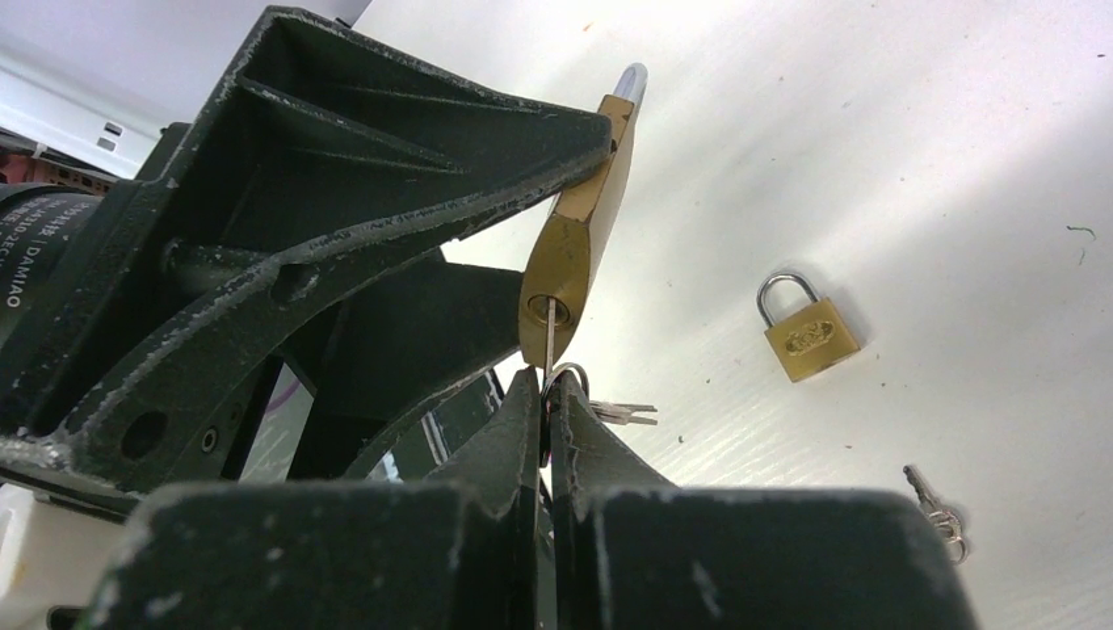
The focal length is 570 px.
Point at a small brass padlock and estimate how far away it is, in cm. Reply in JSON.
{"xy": [813, 341], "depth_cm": 29.1}
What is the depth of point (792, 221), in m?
0.318
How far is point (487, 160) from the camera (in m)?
0.127
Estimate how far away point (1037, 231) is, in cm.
25.5
